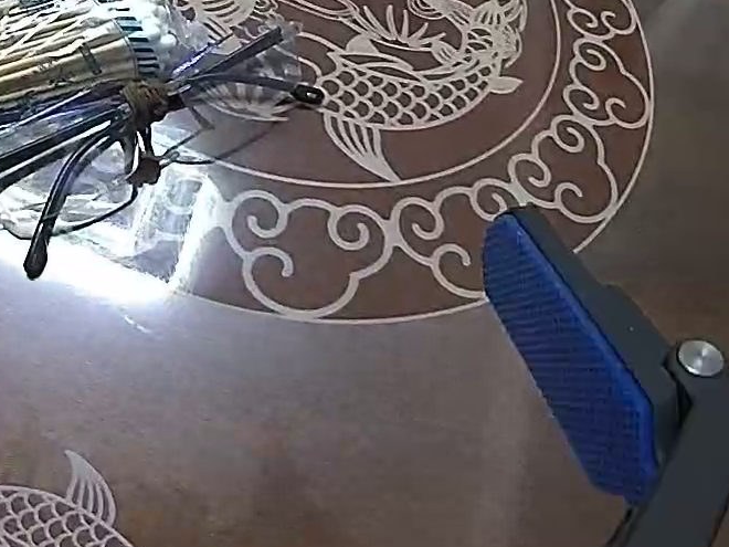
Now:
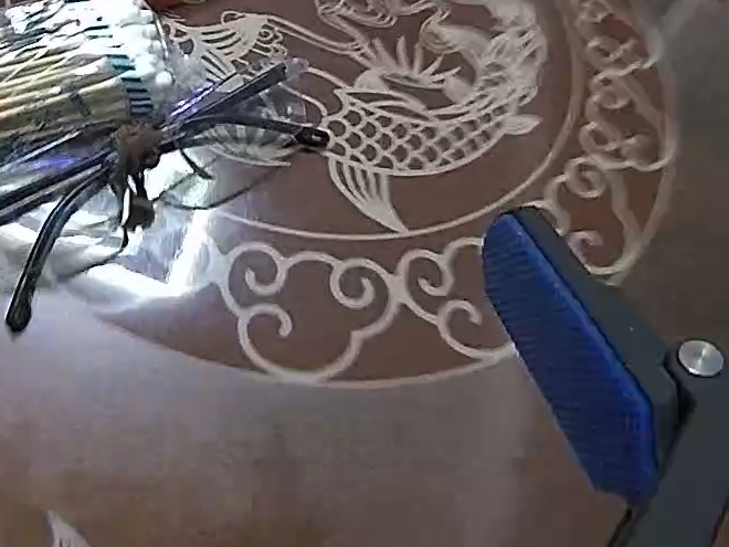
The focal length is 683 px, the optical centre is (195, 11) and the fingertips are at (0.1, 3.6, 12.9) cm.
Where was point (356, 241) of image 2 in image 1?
[351, 189]
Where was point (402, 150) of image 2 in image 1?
[393, 107]
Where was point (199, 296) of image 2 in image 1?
[205, 240]
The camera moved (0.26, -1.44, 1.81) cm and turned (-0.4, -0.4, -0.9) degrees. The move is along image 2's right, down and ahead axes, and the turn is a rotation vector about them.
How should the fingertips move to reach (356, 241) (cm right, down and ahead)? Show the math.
In image 1: (351, 189)
Lens distortion: too large to triangulate
Estimated depth ~ 22.0 cm
Right of the camera ~ 5.5 cm
Down from the camera ~ 7.9 cm
Offset = (right, down, depth) - fingertips = (5.5, 7.9, 22.0) - (0.1, 3.6, 12.9) = (5.4, 4.3, 9.1) cm
If I closed now, would that point be between the fingertips? no
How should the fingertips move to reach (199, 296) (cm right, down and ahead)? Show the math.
In image 1: (205, 240)
Lens distortion: too large to triangulate
Estimated depth ~ 20.2 cm
Right of the camera ~ 0.1 cm
Down from the camera ~ 9.0 cm
Offset = (right, down, depth) - fingertips = (0.1, 9.0, 20.2) - (0.1, 3.6, 12.9) = (0.0, 5.4, 7.3) cm
If I closed now, would that point be between the fingertips? no
